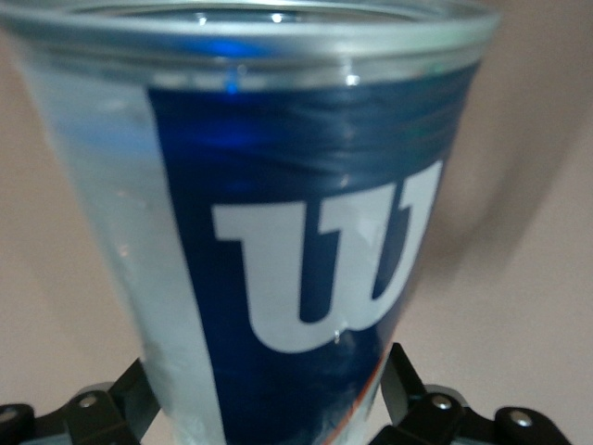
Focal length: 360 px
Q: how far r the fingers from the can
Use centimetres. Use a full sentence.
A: Distance from the claw tips to the can is estimated at 10.4 centimeters.
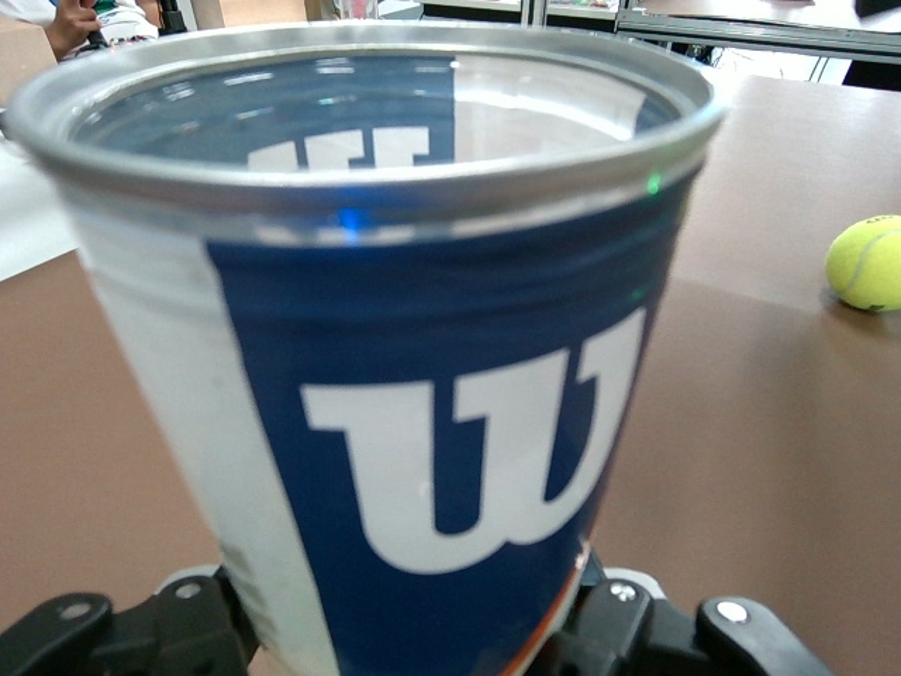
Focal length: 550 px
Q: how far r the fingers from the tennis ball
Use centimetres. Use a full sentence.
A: Distance from the claw tips to the tennis ball is estimated at 36.6 centimeters.
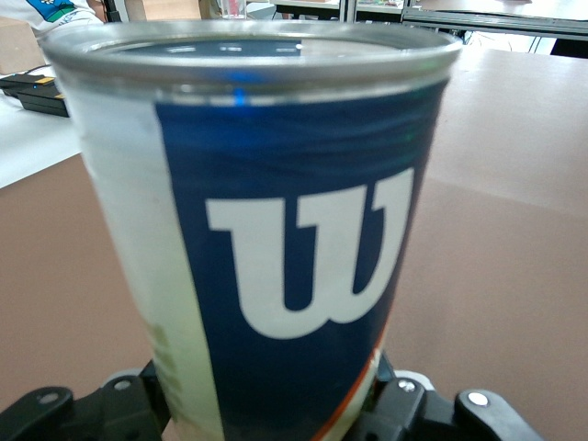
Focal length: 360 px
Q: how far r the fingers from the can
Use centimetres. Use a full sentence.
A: Distance from the claw tips to the can is estimated at 12.9 centimeters.
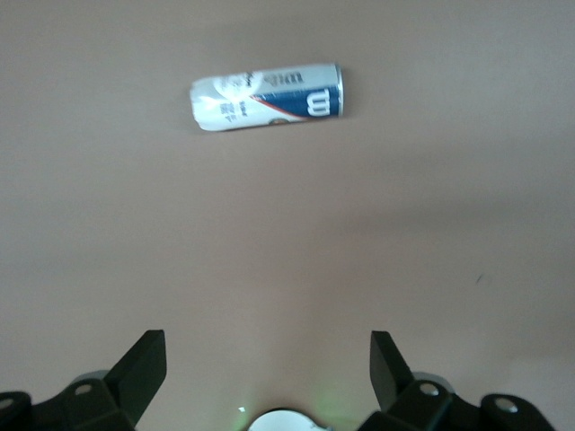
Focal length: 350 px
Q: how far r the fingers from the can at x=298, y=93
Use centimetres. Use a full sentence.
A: Distance from the claw tips to the can is estimated at 38.7 centimeters.
